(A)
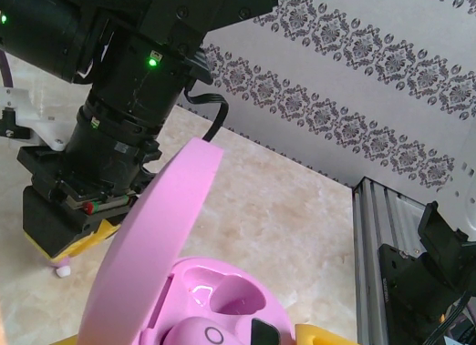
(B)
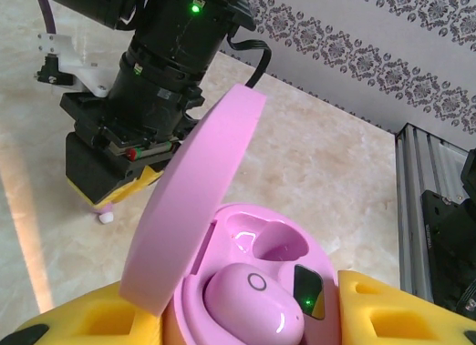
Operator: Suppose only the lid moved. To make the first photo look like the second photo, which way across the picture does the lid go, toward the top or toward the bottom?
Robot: toward the top
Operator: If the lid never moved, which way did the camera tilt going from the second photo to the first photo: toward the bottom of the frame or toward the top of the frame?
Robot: toward the top of the frame
